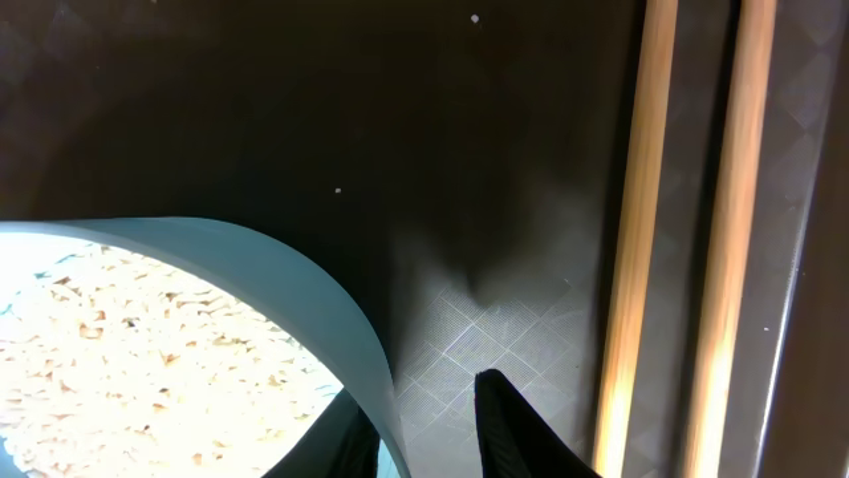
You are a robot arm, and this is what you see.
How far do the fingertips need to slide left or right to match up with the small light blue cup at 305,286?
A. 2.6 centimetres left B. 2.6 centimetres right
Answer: A
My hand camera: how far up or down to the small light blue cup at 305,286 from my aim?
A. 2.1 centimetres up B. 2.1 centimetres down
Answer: A
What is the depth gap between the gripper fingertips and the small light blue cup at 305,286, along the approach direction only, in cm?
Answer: 1.0 centimetres
